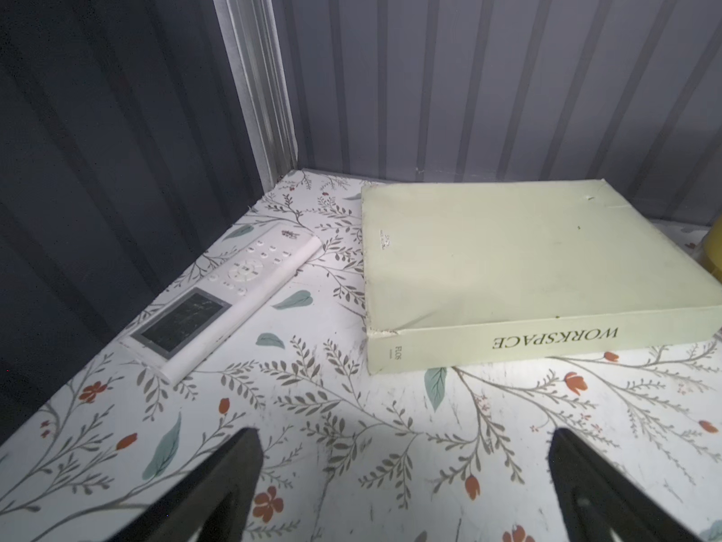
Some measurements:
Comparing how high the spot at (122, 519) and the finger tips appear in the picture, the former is lower.
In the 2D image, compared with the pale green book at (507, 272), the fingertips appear lower.
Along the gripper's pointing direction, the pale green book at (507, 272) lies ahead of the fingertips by 14 cm.
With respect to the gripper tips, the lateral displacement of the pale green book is 8 cm right.
